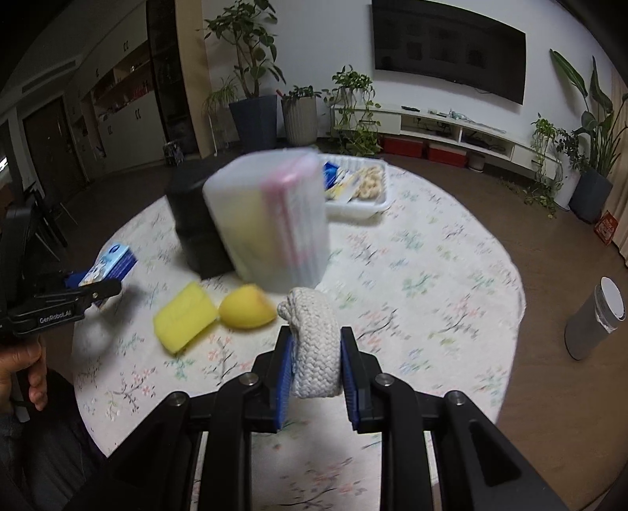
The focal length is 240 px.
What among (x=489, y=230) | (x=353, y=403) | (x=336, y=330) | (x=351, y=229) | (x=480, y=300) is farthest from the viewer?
(x=489, y=230)

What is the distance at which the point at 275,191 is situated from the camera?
17.8 centimetres

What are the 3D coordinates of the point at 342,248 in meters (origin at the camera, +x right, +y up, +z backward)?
(0.035, 0.009, -0.296)

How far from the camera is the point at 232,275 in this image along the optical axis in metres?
0.274

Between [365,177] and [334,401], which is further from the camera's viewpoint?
[365,177]

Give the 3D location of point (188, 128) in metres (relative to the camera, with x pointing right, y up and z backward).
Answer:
(-1.298, 1.351, -2.046)

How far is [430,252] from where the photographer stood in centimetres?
28.1

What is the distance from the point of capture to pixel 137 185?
2.047 meters

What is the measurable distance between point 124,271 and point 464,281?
0.379 m

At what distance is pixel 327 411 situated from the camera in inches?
6.16

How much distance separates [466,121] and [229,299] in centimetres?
211.6

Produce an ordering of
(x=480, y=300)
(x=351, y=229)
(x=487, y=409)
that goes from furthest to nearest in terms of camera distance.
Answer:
(x=351, y=229) > (x=480, y=300) > (x=487, y=409)

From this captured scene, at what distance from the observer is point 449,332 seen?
0.197m

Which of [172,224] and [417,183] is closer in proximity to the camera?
[172,224]

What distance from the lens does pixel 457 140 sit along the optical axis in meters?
1.495

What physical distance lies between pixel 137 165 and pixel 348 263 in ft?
11.606

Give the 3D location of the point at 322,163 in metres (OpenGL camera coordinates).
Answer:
(0.008, 0.086, -0.217)

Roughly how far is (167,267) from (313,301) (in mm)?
268

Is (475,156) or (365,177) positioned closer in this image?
(365,177)

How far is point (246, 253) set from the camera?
228 mm

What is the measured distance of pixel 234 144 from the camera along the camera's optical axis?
89.88 inches

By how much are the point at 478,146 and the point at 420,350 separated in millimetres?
2030

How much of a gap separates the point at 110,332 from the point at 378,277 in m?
0.335
